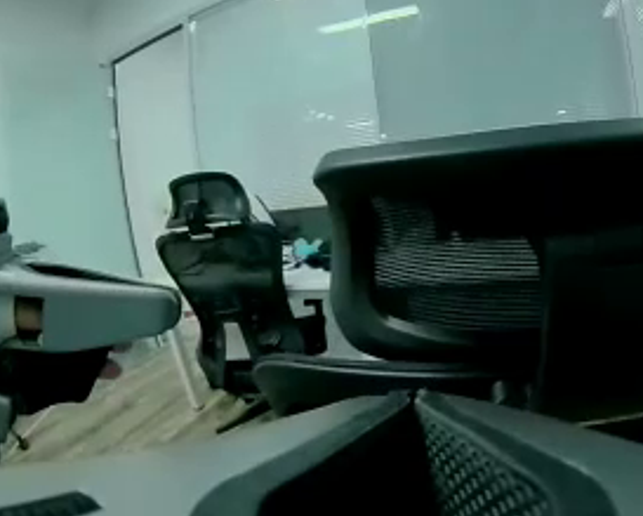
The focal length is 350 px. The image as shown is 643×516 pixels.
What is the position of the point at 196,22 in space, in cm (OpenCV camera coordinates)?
(-92.0, -154.4, 213.8)

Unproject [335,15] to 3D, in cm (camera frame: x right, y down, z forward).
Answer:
(2.1, -130.7, 169.0)

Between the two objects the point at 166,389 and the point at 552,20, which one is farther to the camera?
the point at 166,389

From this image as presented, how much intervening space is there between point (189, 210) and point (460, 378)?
1.214m

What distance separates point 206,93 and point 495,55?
1.783 metres

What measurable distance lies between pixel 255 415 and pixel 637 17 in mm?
2699

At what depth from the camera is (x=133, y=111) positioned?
2.625 metres

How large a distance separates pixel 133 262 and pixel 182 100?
1.406m

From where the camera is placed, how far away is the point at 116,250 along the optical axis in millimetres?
2866

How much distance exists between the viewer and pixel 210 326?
59.33 inches

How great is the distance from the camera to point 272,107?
6.522 feet

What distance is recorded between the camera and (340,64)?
5.713 feet

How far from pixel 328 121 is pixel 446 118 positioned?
638 mm

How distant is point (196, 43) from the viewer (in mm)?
2168

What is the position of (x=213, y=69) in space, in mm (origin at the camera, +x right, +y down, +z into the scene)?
(-744, -1180, 2140)

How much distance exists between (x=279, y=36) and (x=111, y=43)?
5.664 ft

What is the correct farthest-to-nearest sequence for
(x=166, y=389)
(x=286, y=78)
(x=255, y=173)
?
(x=166, y=389)
(x=255, y=173)
(x=286, y=78)

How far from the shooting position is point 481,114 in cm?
146.9

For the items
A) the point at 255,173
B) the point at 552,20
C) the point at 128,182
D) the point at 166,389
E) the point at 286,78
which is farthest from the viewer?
the point at 128,182

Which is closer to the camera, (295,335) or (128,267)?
(295,335)

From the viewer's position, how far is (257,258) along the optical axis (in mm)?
1344

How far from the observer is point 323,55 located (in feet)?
5.814

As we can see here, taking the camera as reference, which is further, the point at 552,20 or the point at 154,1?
the point at 154,1
